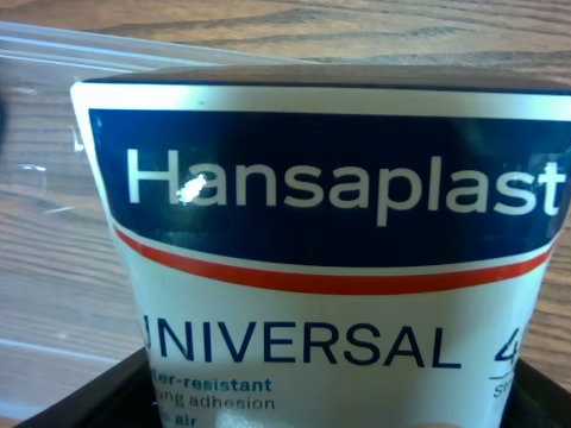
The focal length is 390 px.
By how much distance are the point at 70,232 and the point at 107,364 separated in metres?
0.09

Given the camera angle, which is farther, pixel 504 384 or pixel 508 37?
pixel 508 37

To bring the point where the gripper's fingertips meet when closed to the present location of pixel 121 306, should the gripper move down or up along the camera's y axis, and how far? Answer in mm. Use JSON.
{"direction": "down", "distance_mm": 22}

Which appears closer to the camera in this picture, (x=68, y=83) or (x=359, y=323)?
(x=359, y=323)

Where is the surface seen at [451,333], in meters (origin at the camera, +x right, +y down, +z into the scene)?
(0.025, 0.018, 0.057)

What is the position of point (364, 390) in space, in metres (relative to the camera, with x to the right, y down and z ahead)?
(0.013, 0.029, 0.062)

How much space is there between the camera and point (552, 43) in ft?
0.60

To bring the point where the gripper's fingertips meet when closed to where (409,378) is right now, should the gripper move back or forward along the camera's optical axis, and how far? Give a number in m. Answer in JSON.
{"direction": "back", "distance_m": 0.034}

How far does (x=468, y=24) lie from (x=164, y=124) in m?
0.20

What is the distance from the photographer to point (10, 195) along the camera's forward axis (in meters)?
0.25

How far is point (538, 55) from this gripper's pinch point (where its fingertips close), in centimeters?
19.1

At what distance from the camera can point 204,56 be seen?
0.22 m

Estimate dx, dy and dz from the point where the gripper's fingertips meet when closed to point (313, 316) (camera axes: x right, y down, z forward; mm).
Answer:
(-4, -19, -36)

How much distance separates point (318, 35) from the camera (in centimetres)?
20.4

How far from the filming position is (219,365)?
0.207 feet

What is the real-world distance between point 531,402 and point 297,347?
0.04m

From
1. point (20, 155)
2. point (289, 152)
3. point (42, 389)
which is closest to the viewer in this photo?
point (289, 152)

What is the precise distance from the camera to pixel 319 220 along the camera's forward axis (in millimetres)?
55

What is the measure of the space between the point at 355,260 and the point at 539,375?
1.71 inches

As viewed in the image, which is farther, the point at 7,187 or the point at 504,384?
the point at 7,187

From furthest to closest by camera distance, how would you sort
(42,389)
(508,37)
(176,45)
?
(42,389) → (176,45) → (508,37)

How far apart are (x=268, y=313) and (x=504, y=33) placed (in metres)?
0.20

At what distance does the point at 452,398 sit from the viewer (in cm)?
6.1

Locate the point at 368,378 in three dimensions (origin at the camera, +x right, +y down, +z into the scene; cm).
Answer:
(1.3, 2.6, 6.1)

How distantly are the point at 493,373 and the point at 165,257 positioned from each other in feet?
0.18

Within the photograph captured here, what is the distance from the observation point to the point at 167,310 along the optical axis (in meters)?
0.06

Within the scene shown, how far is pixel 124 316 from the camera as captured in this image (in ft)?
0.81
